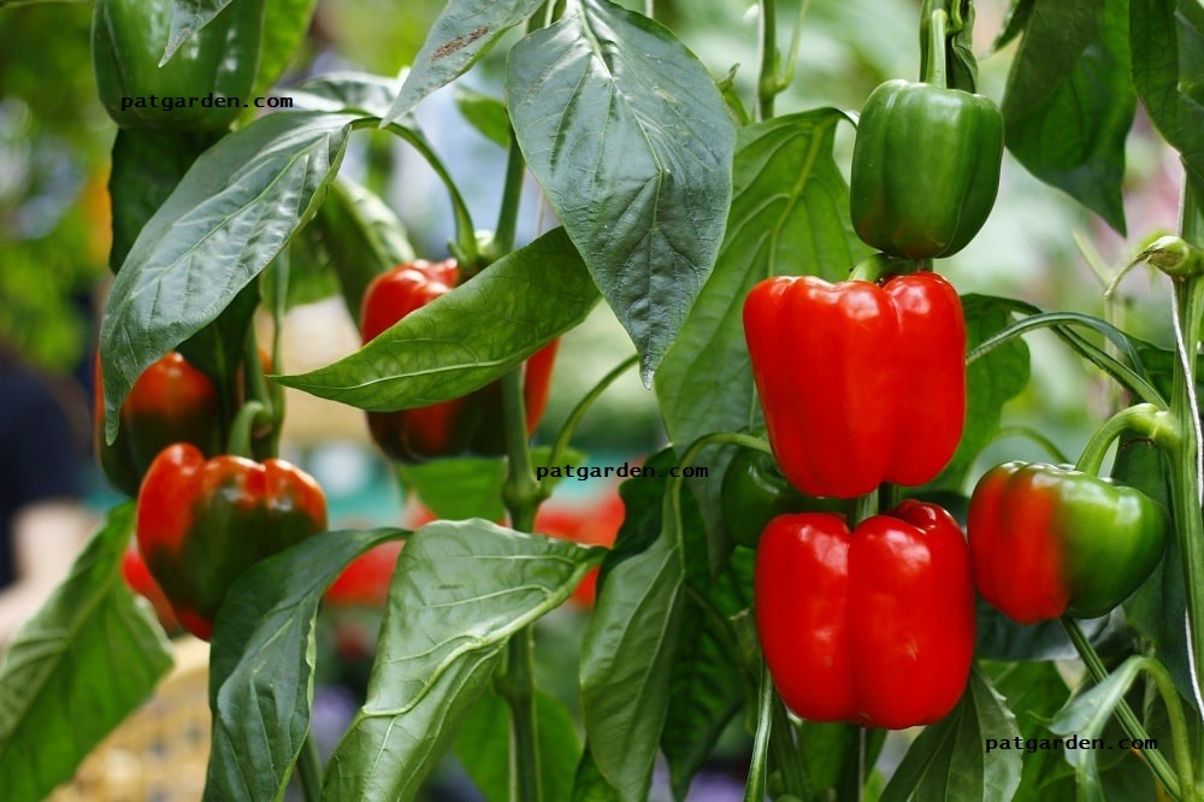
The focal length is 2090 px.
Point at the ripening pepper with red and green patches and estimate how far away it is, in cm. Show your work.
Position in the image: (456, 413)
Edges: (389, 271), (483, 454)
Span in pixels = sqrt((483 - 389)^2 + (454 - 271)^2) = 206 px
Real span: about 9.8 cm
Depth = focal length * real span / span in pixels = 2090 * 9.8 / 206 = 99.4 cm
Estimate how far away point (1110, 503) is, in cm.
80.1
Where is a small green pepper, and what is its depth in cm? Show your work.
Position in the image: (925, 169)
Edges: (902, 255), (945, 89)
Span in pixels = sqrt((945 - 902)^2 + (255 - 89)^2) = 171 px
Real span: about 6.6 cm
Depth = focal length * real span / span in pixels = 2090 * 6.6 / 171 = 80.7 cm
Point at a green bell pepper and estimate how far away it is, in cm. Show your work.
Position in the image: (1061, 542)
Edges: (969, 537), (1164, 544)
Span in pixels = sqrt((1164 - 969)^2 + (544 - 537)^2) = 195 px
Real span: about 7.5 cm
Depth = focal length * real span / span in pixels = 2090 * 7.5 / 195 = 80.4 cm
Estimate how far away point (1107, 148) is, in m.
0.99
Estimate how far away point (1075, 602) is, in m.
0.82
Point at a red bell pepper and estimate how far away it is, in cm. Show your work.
Position in the image: (867, 614)
Edges: (763, 532), (961, 691)
Span in pixels = sqrt((961 - 763)^2 + (691 - 532)^2) = 254 px
Real span: about 10.1 cm
Depth = focal length * real span / span in pixels = 2090 * 10.1 / 254 = 83.1 cm
